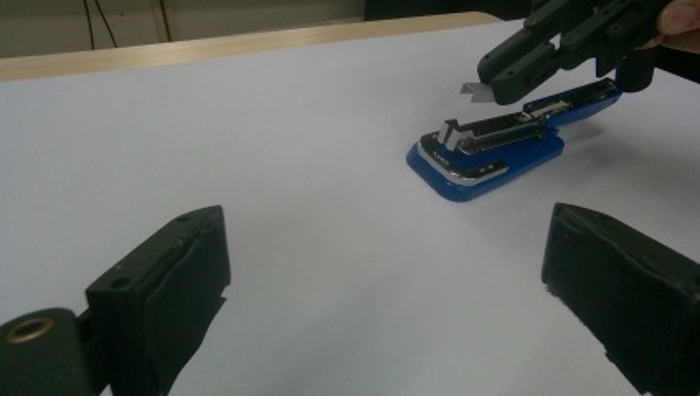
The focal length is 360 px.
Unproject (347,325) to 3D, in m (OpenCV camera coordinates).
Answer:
(-0.001, 0.059, 0.165)

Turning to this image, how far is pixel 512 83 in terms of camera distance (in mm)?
215

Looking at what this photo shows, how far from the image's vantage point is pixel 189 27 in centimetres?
130.0

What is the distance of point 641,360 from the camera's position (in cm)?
6.5

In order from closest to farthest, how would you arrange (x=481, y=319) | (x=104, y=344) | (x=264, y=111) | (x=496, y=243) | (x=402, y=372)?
1. (x=104, y=344)
2. (x=402, y=372)
3. (x=481, y=319)
4. (x=496, y=243)
5. (x=264, y=111)

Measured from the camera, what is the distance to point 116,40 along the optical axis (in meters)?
1.18

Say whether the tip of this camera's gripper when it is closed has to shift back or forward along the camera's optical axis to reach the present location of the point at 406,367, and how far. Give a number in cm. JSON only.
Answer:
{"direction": "forward", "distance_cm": 4.2}

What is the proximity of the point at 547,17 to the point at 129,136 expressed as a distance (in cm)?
28.7

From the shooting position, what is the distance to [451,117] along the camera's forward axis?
1.032ft

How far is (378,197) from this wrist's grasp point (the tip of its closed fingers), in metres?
0.12

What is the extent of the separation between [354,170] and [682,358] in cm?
19.7

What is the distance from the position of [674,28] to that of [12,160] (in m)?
0.39

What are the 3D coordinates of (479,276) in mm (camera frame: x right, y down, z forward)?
(70, 43, 195)

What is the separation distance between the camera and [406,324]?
0.557ft

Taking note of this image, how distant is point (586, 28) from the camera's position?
0.694 ft

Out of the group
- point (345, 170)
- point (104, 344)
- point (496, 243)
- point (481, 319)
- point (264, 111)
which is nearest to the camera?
point (104, 344)

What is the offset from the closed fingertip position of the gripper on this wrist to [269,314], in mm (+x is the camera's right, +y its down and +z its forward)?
(-46, 46, 51)

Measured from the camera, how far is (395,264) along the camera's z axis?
0.19 metres

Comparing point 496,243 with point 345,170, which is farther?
point 345,170

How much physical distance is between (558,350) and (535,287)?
0.04m

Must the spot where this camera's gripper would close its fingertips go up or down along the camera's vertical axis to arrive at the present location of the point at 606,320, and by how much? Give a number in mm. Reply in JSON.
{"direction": "down", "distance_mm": 17}

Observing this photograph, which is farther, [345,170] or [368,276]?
[345,170]

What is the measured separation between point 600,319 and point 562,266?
0.041 ft

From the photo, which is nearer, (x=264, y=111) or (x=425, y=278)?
(x=425, y=278)

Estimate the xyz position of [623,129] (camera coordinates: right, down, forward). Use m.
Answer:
(0.264, -0.067, 0.344)

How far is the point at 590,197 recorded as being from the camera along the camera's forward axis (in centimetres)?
25.9

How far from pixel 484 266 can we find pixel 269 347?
4.81 inches
